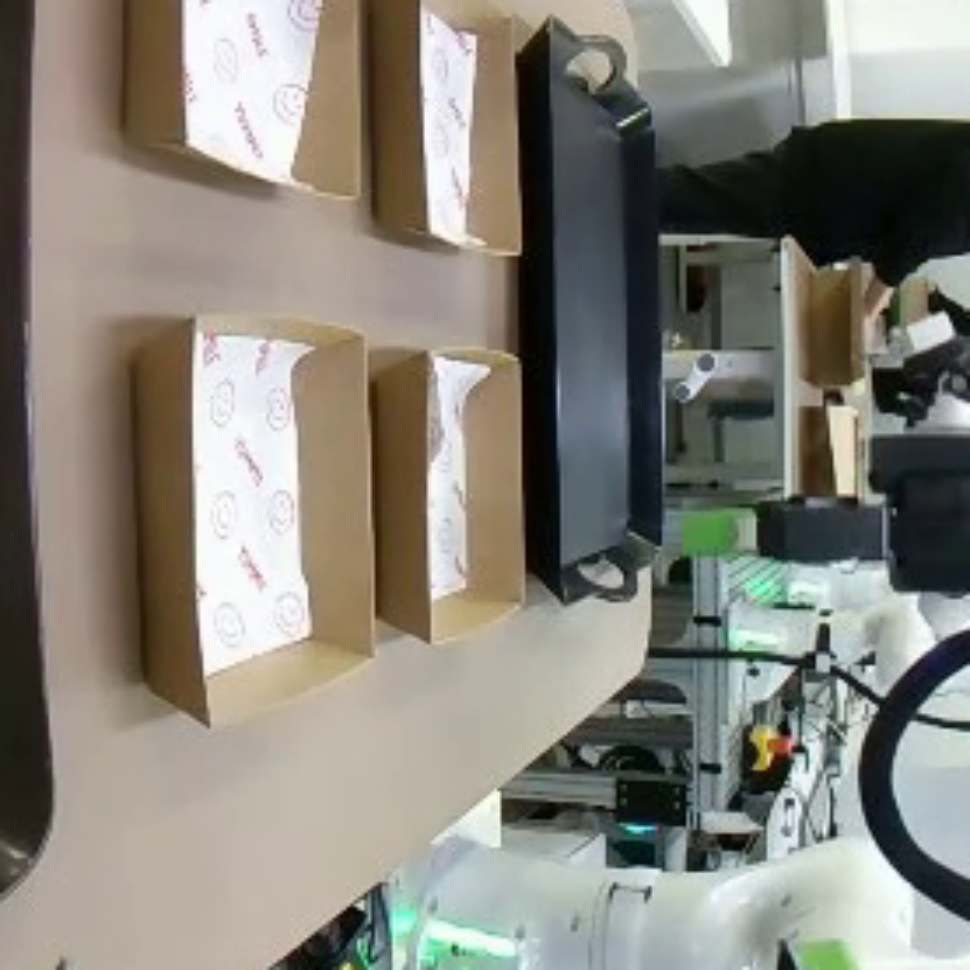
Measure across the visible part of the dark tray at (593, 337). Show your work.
Physical size ≈ 41.3 cm
Edge pixels: (585, 39), (596, 592)
Apparent size = sqrt((596 - 585)^2 + (592 - 39)^2) = 553 px
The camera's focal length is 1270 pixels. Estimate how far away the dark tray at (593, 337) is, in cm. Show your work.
Distance = focal length * physical size / apparent size = 1270 * 41.3 / 553 = 94.8 cm
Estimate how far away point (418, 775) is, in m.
0.667
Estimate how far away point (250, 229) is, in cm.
49.9
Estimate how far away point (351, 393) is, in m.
0.534
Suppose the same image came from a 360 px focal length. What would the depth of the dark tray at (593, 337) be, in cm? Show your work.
Distance = focal length * physical size / apparent size = 360 * 41.3 / 553 = 26.9 cm
